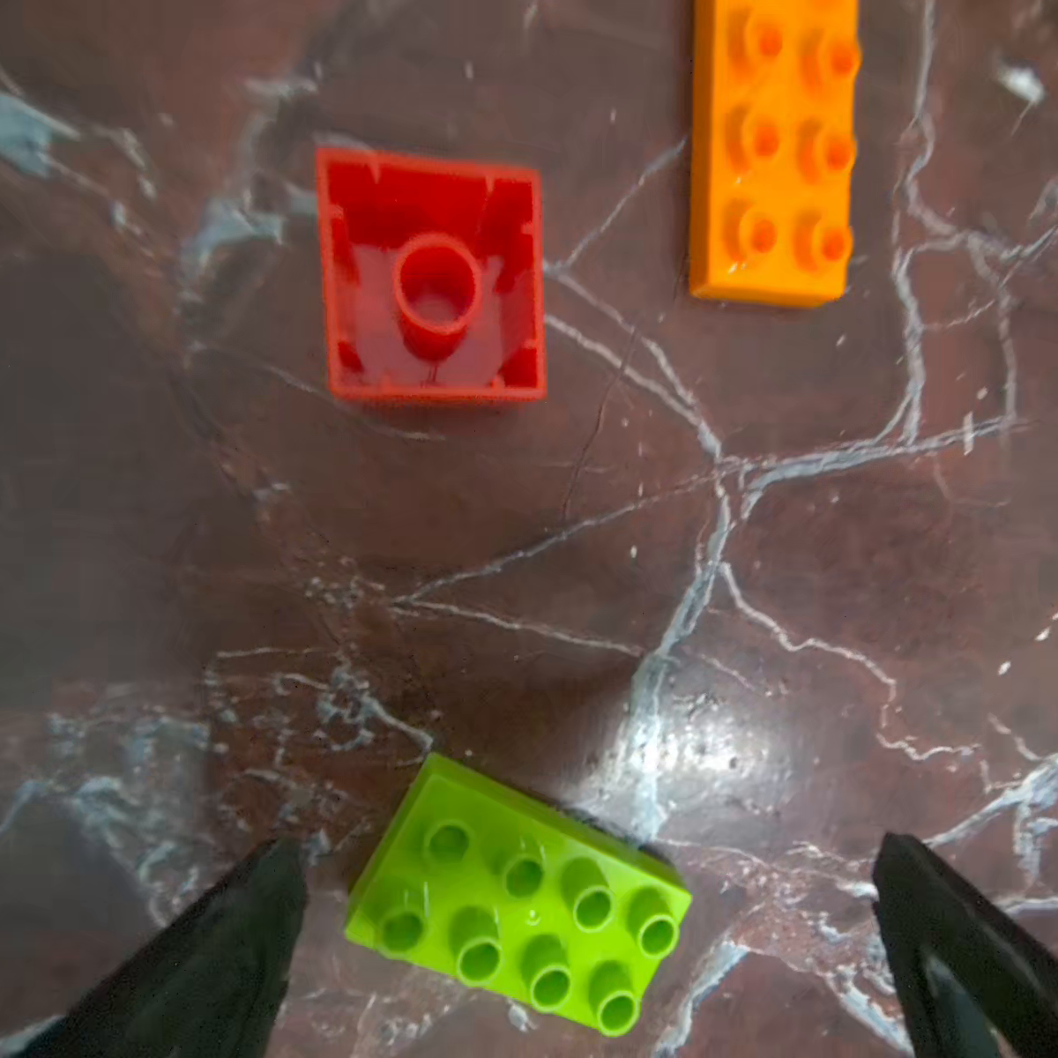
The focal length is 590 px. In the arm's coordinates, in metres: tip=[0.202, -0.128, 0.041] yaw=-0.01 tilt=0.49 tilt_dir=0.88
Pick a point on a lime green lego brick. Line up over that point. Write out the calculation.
Lime green lego brick: at (520, 902)
Going straight down, the gripper lands at: (538, 770)
Gap right in the picture: about -0.007 m
Gap up in the picture: about -0.017 m
Picture right, in the arm's axes = (cos(yaw), sin(yaw)) = (cos(-0.01), sin(-0.01)) = (1.000, -0.010)
Picture up, in the arm's axes = (-sin(yaw), cos(yaw)) = (0.010, 1.000)
Move = gap right * picture right + gap up * picture up = -0.007 * (1.000, -0.010) + (-0.017) * (0.010, 1.000) = (-0.007, -0.017) m
New position = tip + move = (0.202, -0.128) + (-0.007, -0.017) = (0.195, -0.145) m
Distance to move = sqrt((-0.007)^2 + (-0.017)^2) = 0.018 m
Lined up already (within 0.02 m)? 0.018 < 0.02, so yes
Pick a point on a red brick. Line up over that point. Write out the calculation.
Red brick: at (432, 274)
Going straight down, the gripper lands at: (538, 770)
Gap right in the picture: about -0.020 m
Gap up in the picture: about 0.089 m
Picture right, in the arm's axes = (cos(yaw), sin(yaw)) = (cos(-0.01), sin(-0.01)) = (1.000, -0.010)
Picture up, in the arm's axes = (-sin(yaw), cos(yaw)) = (0.010, 1.000)
Move = gap right * picture right + gap up * picture up = -0.020 * (1.000, -0.010) + 0.089 * (0.010, 1.000) = (-0.019, 0.089) m
New position = tip + move = (0.202, -0.128) + (-0.019, 0.089) = (0.183, -0.039) m
Distance to move = sqrt((-0.019)^2 + 0.089^2) = 0.091 m
Lined up already (within 0.02 m)? 0.091 >= 0.02, so no
